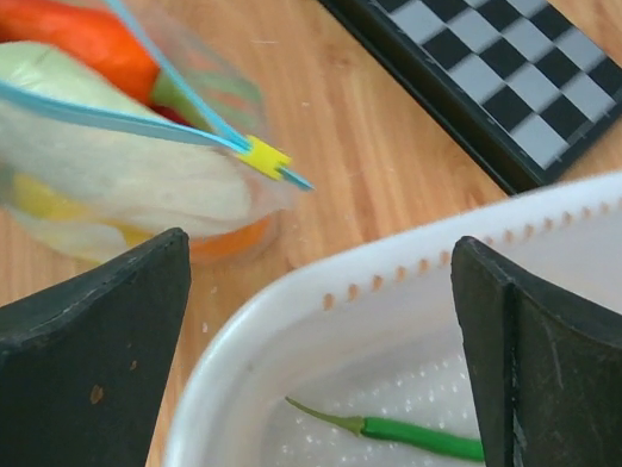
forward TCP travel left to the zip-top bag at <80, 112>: 2 inches
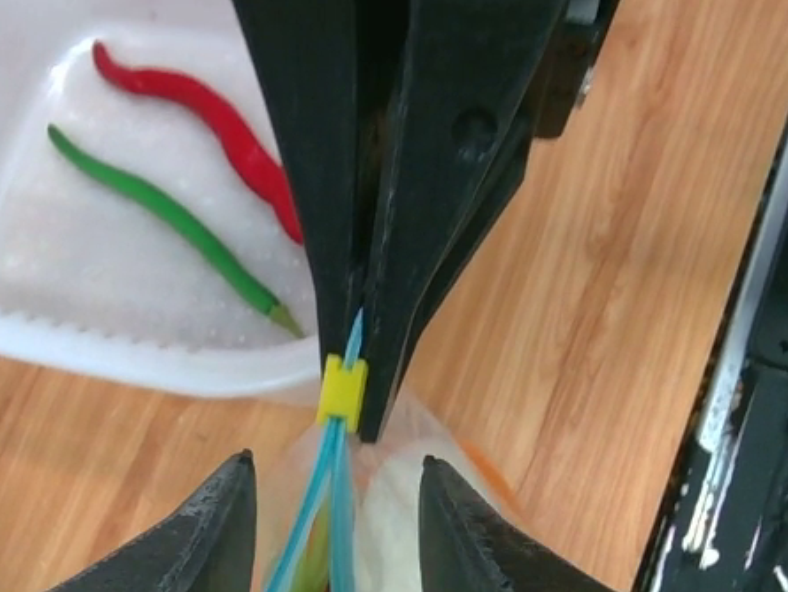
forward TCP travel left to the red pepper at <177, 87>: 14 inches
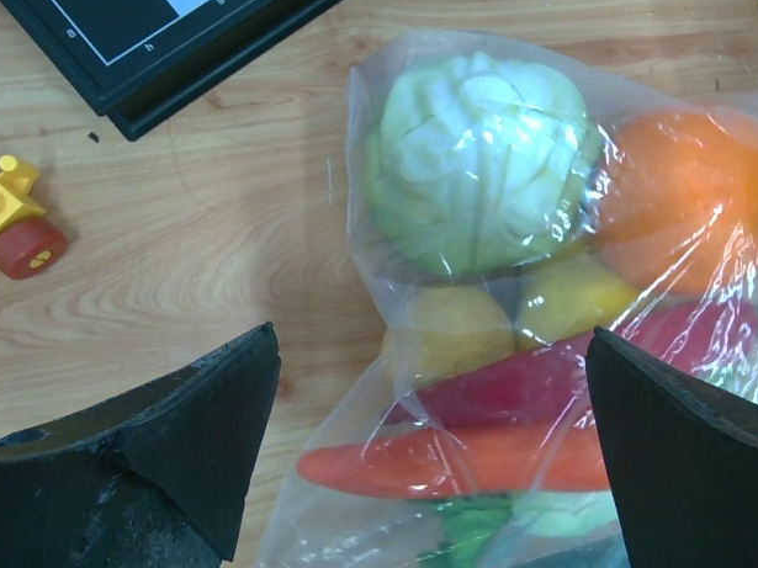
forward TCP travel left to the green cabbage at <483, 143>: 3 inches
